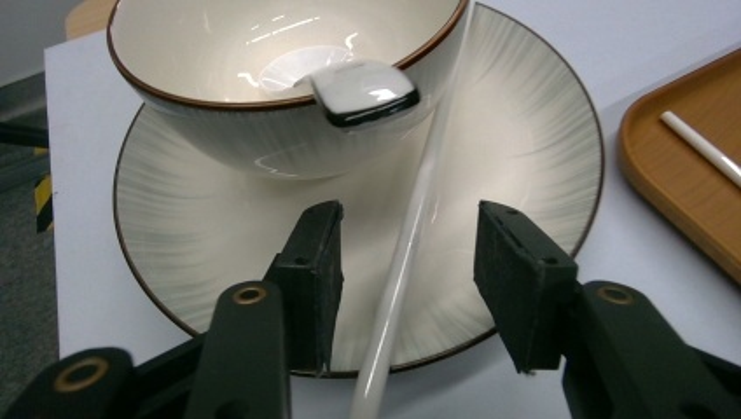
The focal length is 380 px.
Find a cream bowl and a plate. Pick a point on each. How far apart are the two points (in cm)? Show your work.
Cream bowl: pixel (214, 56), depth ≈ 14.4 cm
Plate: pixel (207, 217), depth ≈ 15.2 cm
Difference across the image ≈ 6.2 cm
Depth difference = 15.2 − 14.4 = 0.8 cm
Distance = √(difference across the image² + depth difference²) = √(6.2² + 0.8²) = 6.3 cm
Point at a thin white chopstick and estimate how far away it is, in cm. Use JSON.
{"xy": [691, 135], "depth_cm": 15.6}
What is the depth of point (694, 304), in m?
0.129
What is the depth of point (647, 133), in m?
0.161
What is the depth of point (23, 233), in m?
0.920
